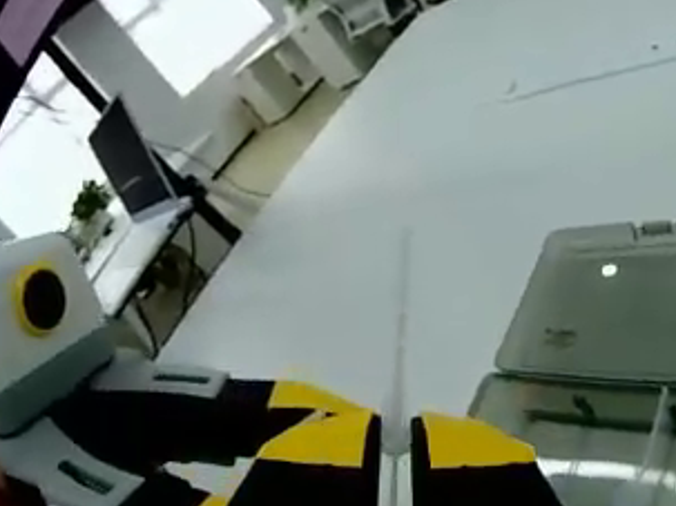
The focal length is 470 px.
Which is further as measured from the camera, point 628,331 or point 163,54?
point 163,54

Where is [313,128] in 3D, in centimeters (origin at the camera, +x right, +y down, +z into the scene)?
(-22.5, -107.5, 398.5)

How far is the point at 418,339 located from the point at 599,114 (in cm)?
28.1

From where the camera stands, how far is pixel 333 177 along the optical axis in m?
0.747

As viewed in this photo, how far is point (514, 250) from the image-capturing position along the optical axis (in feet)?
1.220

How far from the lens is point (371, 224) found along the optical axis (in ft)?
1.846

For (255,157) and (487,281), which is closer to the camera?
(487,281)

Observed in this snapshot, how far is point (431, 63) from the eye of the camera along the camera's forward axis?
0.810m

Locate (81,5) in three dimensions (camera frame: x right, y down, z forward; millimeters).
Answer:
(-2957, -2607, 4154)

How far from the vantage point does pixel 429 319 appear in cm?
38.9

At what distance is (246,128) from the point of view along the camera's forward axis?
5257 millimetres

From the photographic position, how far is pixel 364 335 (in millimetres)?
435

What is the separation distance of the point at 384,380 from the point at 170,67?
5.255 metres

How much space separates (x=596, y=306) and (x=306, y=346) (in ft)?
0.997

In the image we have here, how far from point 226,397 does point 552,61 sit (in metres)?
0.563

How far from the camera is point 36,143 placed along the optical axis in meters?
4.061

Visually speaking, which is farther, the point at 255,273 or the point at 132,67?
the point at 132,67
